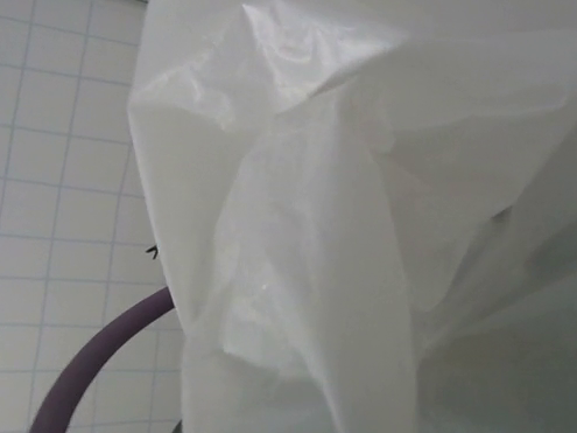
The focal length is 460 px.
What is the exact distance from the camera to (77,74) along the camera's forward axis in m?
0.727

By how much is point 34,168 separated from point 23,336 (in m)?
0.245

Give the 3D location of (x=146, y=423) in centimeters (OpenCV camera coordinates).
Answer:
(-22.0, 32.1, 72.3)

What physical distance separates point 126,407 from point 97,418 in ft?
0.137

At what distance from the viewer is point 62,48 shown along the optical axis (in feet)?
2.372

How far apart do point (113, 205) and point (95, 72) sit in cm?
20.9

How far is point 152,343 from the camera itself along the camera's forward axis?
0.732 metres

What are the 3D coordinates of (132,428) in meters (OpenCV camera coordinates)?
(-0.240, 0.327, 0.717)

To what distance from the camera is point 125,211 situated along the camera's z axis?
2.412 feet

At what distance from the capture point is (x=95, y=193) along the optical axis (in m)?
0.724

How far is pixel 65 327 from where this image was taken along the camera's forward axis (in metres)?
0.701

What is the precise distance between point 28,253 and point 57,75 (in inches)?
10.69

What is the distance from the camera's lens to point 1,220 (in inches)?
27.05

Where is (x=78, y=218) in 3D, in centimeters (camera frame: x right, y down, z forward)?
(-31.6, 0.4, 71.6)

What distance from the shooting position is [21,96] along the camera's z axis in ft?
2.308

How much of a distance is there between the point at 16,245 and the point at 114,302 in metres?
0.159

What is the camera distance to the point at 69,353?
27.53 inches

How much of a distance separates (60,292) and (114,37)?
1.322ft
